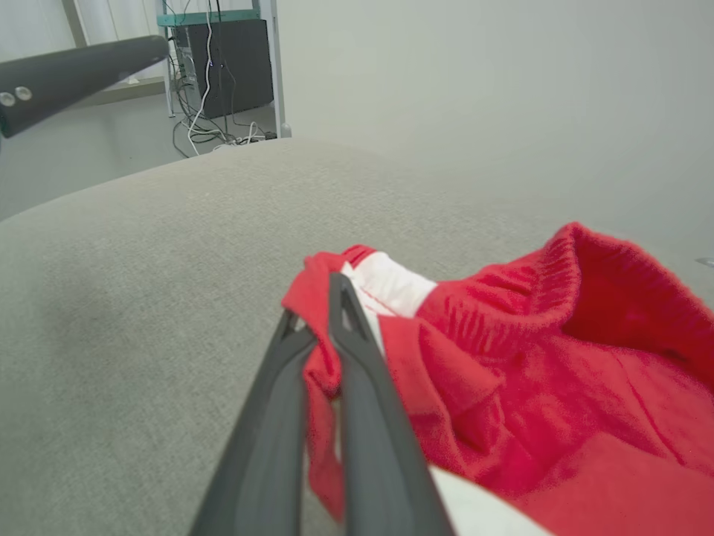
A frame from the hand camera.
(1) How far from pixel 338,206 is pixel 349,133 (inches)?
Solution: Approximately 25.5 in.
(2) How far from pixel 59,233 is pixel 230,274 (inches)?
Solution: Approximately 7.7 in.
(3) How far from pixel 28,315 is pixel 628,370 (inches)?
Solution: Approximately 13.5 in.
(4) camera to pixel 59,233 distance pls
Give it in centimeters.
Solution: That's 31.2 cm.
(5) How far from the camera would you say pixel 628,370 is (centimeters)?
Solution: About 13.6 cm.
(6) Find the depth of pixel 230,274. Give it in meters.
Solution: I'd say 0.254 m.
